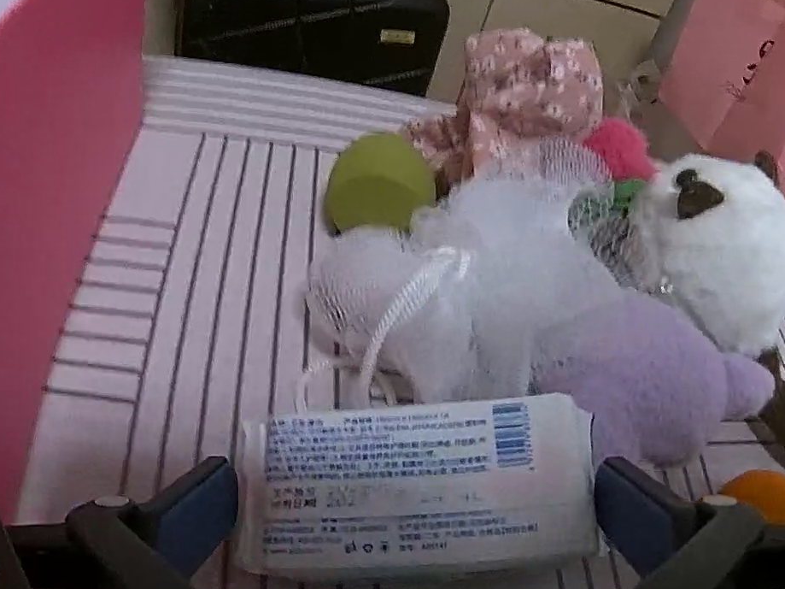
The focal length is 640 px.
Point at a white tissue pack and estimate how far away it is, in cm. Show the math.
Pixel: (420, 483)
Edge pixels: (408, 405), (420, 576)
Size in pixels = √((420 - 408)² + (576 - 405)²) = 171 px
True size ≈ 3.8 cm
Depth = focal length · true size / size in pixels = 640 · 3.8 / 171 = 14.2 cm
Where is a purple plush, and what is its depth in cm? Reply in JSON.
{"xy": [642, 372], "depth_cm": 17.8}
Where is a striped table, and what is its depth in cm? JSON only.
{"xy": [198, 269], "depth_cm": 20.7}
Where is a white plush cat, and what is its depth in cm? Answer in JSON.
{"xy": [728, 252], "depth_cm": 21.3}
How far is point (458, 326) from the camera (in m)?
0.158
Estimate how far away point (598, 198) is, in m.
0.169
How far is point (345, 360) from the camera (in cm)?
19.8
